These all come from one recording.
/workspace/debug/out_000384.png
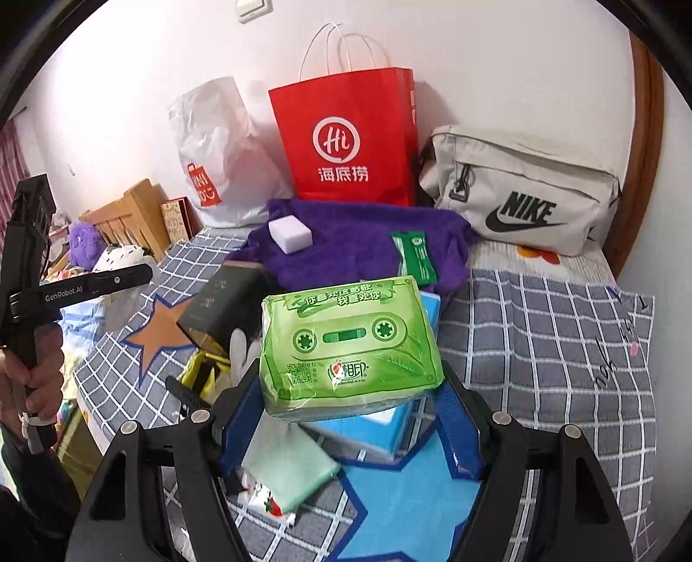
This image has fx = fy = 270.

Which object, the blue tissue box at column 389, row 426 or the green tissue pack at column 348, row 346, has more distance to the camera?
the blue tissue box

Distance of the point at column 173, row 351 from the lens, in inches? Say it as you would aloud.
thirteen inches

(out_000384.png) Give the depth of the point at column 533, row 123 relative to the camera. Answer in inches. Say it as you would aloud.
thirteen inches

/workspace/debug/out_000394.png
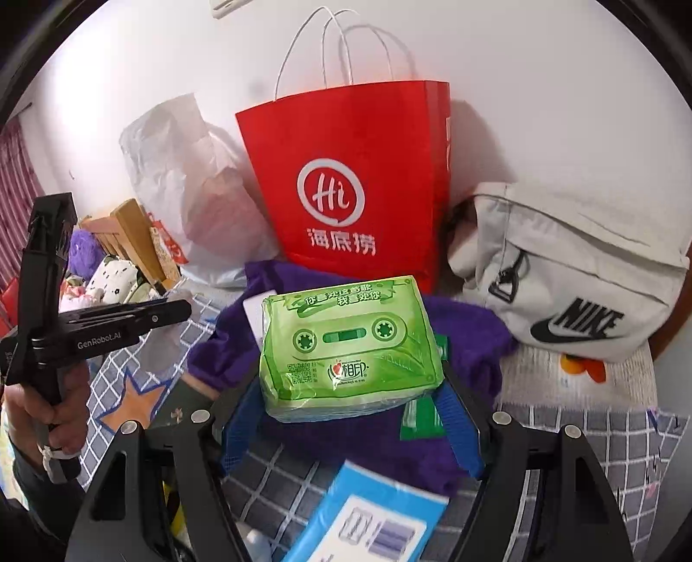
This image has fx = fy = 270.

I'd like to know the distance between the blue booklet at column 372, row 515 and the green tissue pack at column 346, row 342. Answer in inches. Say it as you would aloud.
six inches

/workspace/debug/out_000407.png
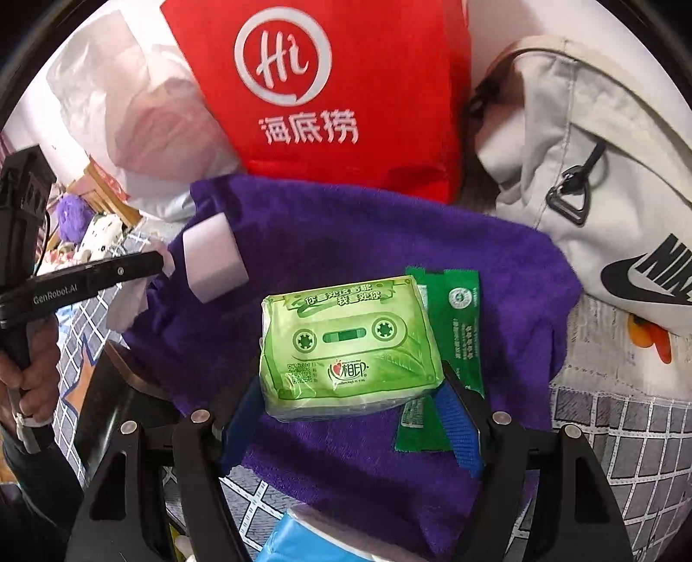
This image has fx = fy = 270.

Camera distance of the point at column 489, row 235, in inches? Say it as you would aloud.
seven inches

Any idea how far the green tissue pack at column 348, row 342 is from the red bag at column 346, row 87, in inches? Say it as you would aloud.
six inches

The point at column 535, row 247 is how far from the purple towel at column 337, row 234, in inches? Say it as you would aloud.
six inches

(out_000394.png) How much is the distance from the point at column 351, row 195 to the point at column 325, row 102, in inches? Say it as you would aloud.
four inches

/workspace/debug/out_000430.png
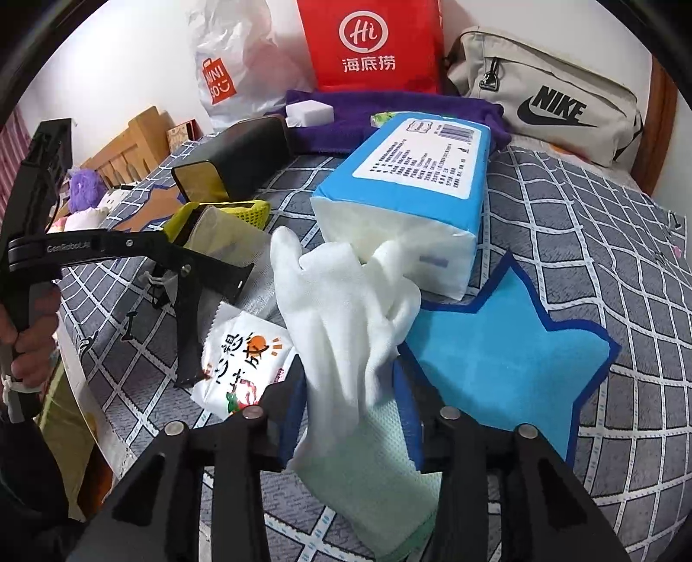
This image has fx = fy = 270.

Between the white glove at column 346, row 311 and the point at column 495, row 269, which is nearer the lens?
the white glove at column 346, row 311

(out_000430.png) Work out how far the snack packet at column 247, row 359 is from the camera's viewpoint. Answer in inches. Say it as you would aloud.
five inches

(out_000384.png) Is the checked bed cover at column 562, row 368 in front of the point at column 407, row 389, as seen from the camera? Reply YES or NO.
NO

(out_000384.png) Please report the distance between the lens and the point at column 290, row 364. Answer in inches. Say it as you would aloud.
four inches

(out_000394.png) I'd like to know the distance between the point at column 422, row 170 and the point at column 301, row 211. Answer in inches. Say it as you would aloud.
six inches

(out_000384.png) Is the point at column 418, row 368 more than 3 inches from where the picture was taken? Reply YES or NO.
YES

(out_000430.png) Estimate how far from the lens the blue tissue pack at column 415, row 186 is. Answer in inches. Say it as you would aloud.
five inches

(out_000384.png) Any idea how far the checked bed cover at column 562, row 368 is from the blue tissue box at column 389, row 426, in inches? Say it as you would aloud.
eight inches

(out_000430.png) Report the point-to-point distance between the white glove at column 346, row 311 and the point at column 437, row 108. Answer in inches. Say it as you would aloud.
sixteen inches

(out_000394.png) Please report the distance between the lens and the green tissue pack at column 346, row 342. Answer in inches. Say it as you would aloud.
four inches

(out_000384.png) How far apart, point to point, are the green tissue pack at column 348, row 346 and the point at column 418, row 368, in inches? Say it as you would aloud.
one inch

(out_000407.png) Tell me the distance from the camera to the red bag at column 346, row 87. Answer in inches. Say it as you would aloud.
five inches

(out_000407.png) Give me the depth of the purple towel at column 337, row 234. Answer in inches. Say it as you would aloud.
nine inches

